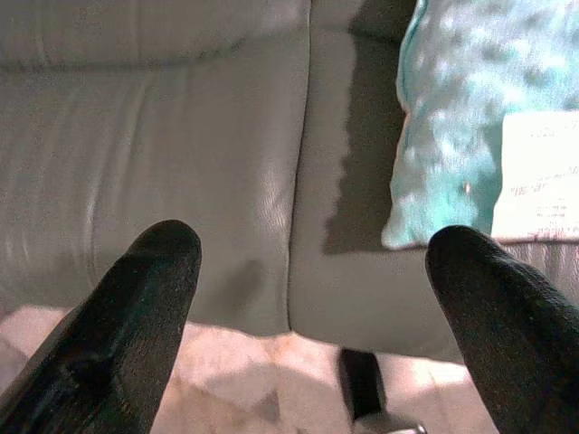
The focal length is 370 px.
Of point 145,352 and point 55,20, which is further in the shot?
point 55,20

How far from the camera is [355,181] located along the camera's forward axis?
0.893 ft

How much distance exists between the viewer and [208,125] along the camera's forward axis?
0.985ft

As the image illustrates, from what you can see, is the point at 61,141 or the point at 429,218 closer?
the point at 429,218

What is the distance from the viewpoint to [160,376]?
0.245 feet

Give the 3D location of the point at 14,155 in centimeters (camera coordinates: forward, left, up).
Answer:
(32.4, 24.4, 5.5)

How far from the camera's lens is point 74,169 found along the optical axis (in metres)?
0.308

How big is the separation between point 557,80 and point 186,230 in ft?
0.627

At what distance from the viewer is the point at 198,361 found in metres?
0.735

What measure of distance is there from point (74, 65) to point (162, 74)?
0.104 metres

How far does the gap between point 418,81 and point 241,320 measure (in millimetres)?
220

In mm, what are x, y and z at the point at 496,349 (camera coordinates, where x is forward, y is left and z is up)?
(73, -41, -26)

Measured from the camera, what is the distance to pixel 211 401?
714mm

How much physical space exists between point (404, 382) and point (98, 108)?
63.1cm

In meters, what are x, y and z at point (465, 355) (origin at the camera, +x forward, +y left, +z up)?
(0.086, -0.041, -0.032)

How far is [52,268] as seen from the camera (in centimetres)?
30.9

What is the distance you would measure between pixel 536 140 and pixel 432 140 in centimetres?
4.8

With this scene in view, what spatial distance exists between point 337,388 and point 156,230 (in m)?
0.670

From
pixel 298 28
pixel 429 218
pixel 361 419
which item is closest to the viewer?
pixel 429 218

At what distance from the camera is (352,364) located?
2.218 ft

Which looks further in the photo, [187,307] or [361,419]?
[361,419]

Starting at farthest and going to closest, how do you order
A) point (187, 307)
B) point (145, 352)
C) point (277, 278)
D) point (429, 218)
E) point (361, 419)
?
point (361, 419) → point (277, 278) → point (429, 218) → point (187, 307) → point (145, 352)

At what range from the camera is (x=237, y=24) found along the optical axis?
33.5cm
